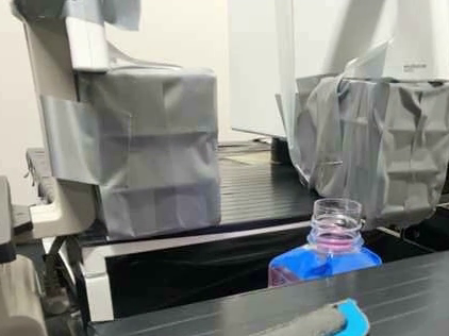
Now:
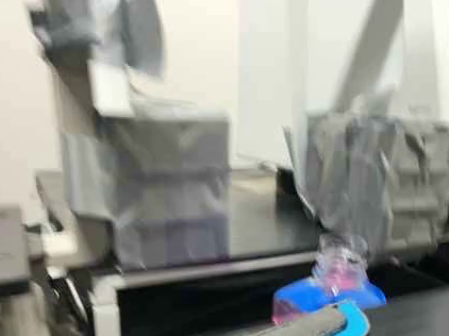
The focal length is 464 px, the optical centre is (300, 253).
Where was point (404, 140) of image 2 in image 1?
[399, 99]
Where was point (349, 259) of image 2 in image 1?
[344, 225]
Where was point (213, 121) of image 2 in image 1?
[198, 78]
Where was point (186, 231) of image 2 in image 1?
[175, 197]
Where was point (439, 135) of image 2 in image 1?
[436, 92]
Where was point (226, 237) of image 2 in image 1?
[217, 204]
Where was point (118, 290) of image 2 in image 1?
[107, 258]
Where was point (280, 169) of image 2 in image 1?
[274, 140]
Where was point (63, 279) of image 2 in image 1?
[55, 253]
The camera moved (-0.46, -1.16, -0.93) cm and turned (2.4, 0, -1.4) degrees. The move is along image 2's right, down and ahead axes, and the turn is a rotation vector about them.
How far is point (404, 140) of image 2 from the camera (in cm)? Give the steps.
Match in image 1: (399, 99)
Lens distortion: small
Without the rotation = (399, 99) rotated by (-2.4, 0, 1.4) degrees = (401, 123)
Disparity in y = 123 - 140 = -17 px
Pixels from centre = 123 - 253 = -130 px
Depth = (focal length * move down - pixels from centre * move ahead) / disparity = (464 * (-1.16) - (-130) * (-0.93)) / (-17) = (-538.24 - 120.9) / (-17) = -659.14 / (-17) = 38.8 cm
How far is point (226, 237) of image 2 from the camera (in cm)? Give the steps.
Match in image 1: (217, 204)
Lens distortion: small
Without the rotation = (217, 204) rotated by (-2.4, 0, 1.4) degrees = (218, 222)
Disparity in y = 222 - 237 = -15 px
Pixels from centre = 222 - 253 = -31 px
Depth = (focal length * move down - pixels from centre * move ahead) / disparity = (464 * (-1.16) - (-31) * (-0.93)) / (-15) = (-538.24 - 28.83) / (-15) = -567.07 / (-15) = 37.8 cm
